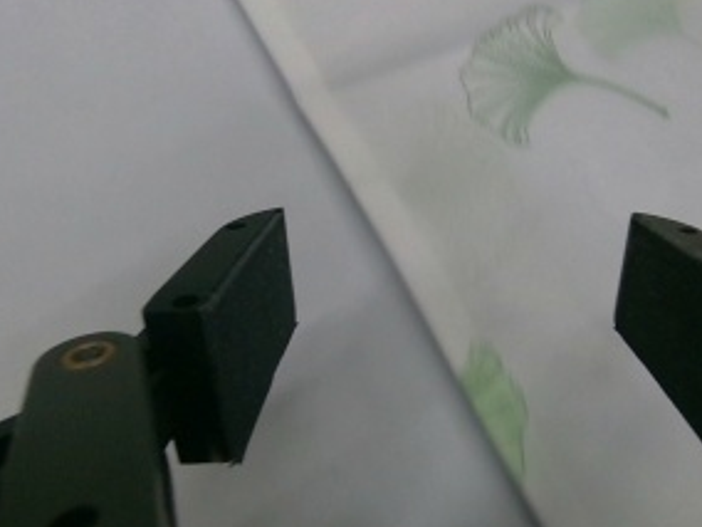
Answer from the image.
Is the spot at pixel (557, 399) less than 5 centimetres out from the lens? nope
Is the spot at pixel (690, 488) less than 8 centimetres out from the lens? nope
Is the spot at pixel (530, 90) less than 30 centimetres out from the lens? yep
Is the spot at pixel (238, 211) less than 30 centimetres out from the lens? yep
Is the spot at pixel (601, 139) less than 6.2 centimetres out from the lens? nope
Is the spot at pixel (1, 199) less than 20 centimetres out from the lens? yep
